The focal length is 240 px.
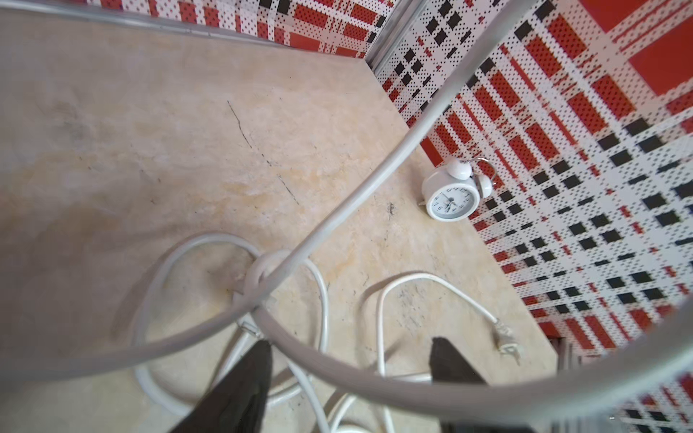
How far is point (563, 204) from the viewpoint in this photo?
46.1 centimetres

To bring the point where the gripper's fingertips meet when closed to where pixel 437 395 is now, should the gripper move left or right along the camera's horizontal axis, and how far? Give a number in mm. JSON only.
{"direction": "right", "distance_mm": 24}

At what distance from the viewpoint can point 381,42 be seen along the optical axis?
0.568 metres

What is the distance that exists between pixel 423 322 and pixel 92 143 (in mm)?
385

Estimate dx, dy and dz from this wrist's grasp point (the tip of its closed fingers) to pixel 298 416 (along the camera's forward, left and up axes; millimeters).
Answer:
(107, 43, -107)

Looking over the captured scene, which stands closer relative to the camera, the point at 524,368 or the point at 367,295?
the point at 367,295

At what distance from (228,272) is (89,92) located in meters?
0.196

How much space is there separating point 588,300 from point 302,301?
57.5cm

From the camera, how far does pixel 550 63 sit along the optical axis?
0.416 meters

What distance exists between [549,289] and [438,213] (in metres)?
0.328

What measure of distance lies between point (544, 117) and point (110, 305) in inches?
24.80

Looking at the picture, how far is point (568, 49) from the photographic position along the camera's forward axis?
39.8 cm

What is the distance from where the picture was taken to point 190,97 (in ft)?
0.891

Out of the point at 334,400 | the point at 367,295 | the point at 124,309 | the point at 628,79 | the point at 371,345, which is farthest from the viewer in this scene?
the point at 628,79

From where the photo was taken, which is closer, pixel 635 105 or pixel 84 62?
pixel 84 62

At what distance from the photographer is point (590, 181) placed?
427mm

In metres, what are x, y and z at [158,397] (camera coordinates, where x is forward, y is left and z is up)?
(0.164, 0.129, -0.116)

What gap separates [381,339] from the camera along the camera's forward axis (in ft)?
0.810

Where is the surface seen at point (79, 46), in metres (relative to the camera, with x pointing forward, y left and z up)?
(0.230, 0.256, 0.149)

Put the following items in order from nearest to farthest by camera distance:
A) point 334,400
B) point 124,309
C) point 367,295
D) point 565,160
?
point 124,309
point 334,400
point 367,295
point 565,160

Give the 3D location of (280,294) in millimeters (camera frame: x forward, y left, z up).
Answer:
(236, 67, -74)

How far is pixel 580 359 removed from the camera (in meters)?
0.515

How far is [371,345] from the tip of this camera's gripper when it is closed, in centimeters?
19.3

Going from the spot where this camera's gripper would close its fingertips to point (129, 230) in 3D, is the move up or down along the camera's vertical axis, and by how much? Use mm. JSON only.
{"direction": "up", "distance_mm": 38}

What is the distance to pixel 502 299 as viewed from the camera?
0.449m

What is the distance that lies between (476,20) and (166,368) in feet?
2.148
